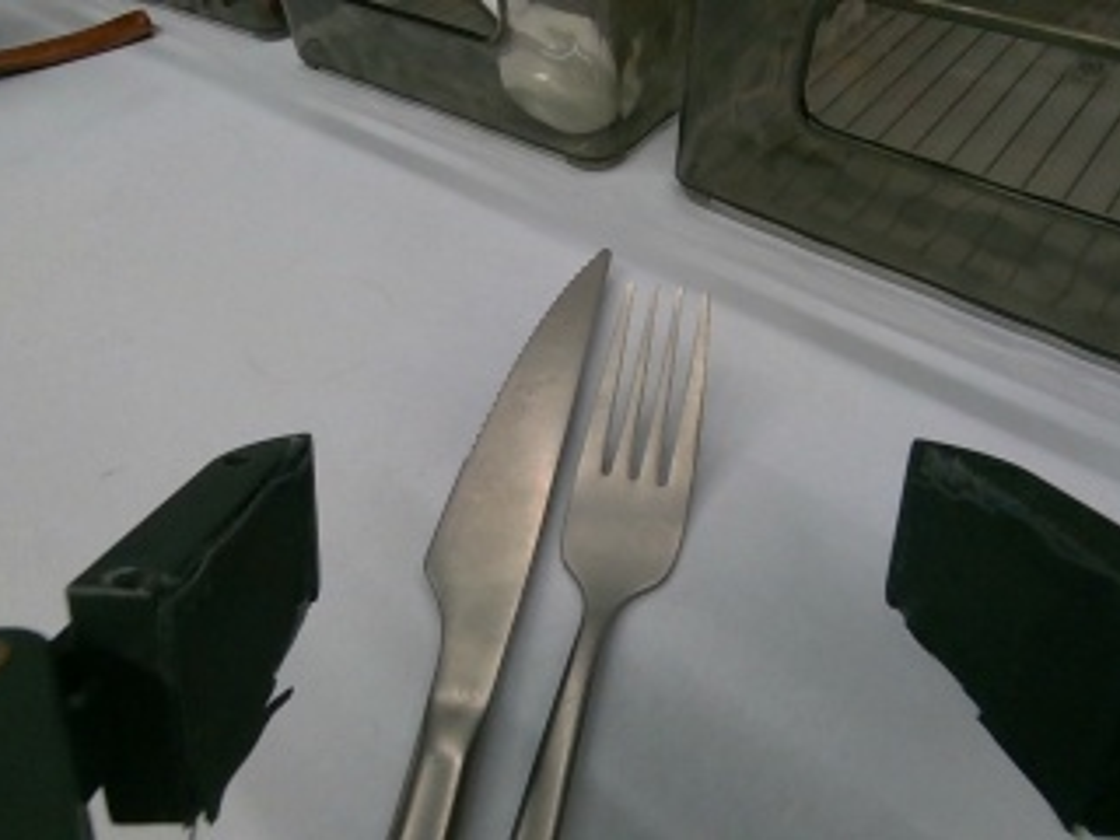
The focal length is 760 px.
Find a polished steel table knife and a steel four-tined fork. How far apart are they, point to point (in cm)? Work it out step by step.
Polished steel table knife: pixel (484, 547), depth ≈ 15.1 cm
Steel four-tined fork: pixel (635, 481), depth ≈ 15.8 cm
Offset in the image plane ≈ 3.3 cm
Depth offset = 15.8 - 15.1 = 0.7 cm
Distance = √(offset in the image plane² + depth offset²) = √(3.3² + 0.7²) = 3.4 cm
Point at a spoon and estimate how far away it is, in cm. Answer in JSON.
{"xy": [26, 57], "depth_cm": 30.9}
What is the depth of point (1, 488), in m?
0.173
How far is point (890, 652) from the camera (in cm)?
13.2
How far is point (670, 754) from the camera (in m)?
0.124
